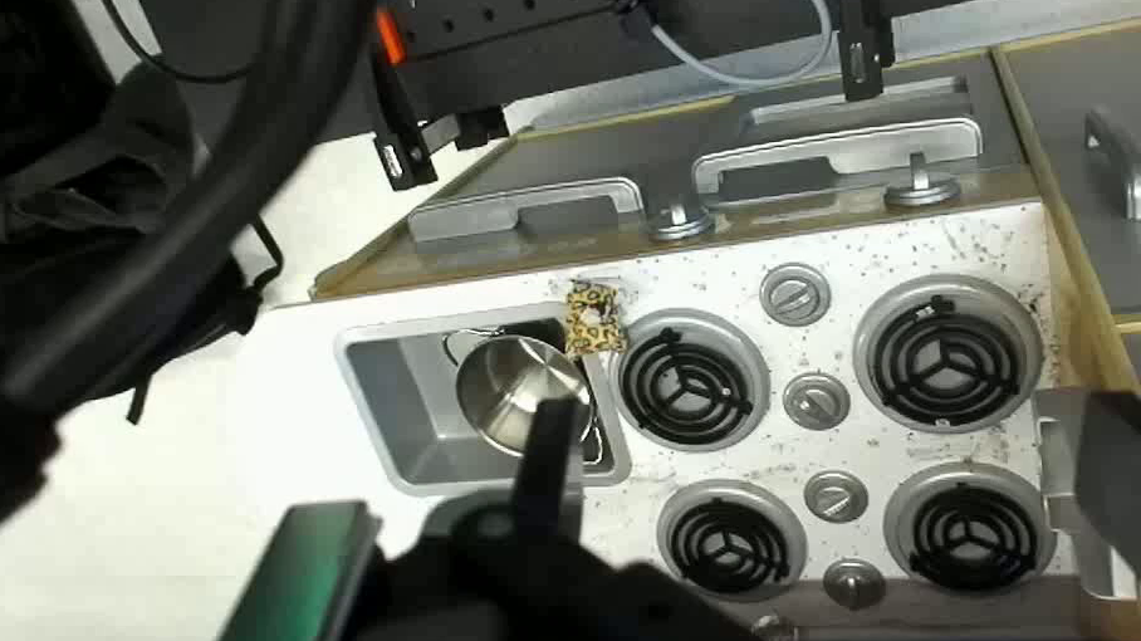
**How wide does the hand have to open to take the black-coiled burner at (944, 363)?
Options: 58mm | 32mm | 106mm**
106mm

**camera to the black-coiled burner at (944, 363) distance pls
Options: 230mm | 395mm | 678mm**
678mm

